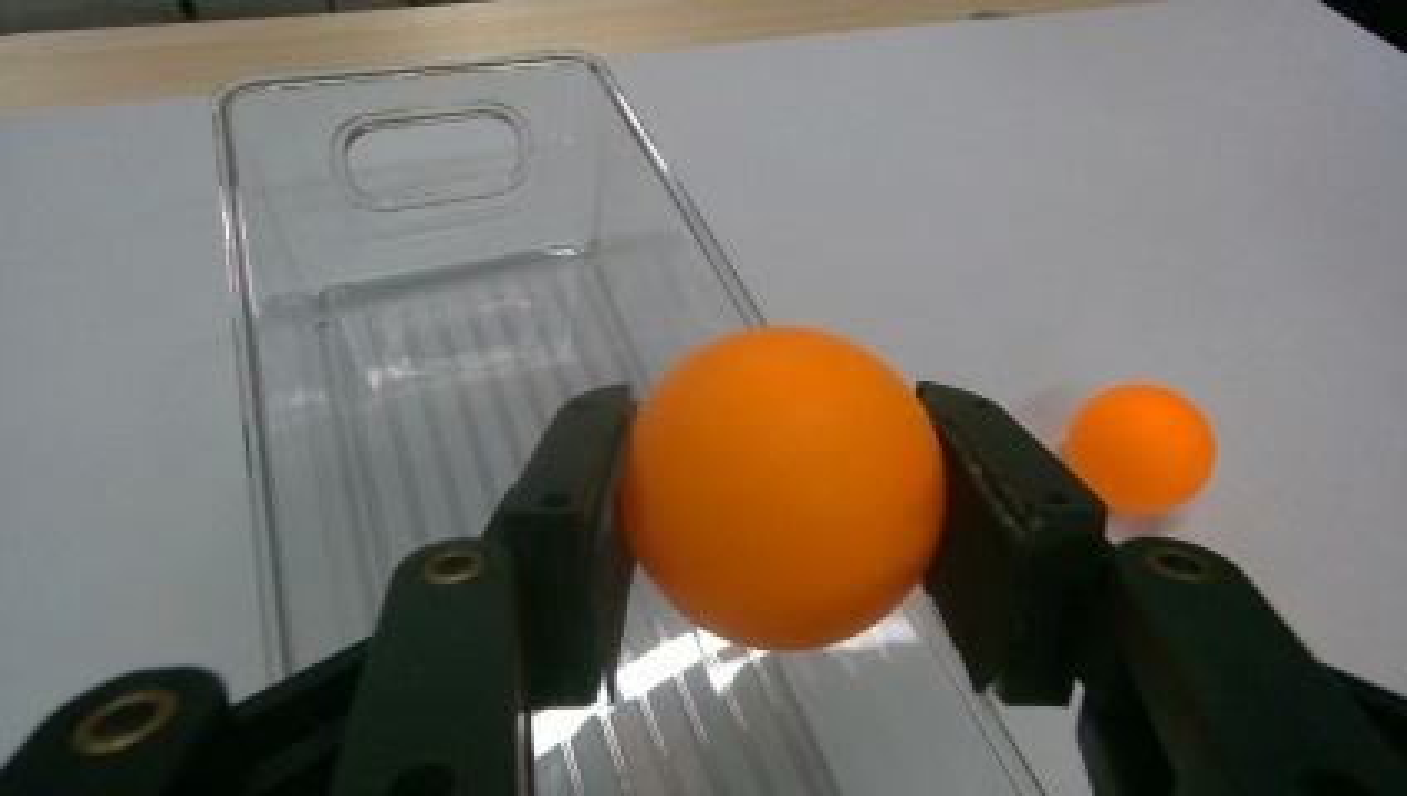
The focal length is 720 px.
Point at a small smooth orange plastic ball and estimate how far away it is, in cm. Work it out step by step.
Location: (784, 492)
Edge pixels: (671, 373), (898, 601)
Apparent size = sqrt((898 - 671)^2 + (601 - 373)^2) = 322 px
True size: about 3.4 cm
Distance = focal length * true size / apparent size = 720 * 3.4 / 322 = 7.6 cm
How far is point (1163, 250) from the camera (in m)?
0.317
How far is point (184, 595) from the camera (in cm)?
17.9
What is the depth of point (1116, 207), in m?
0.330
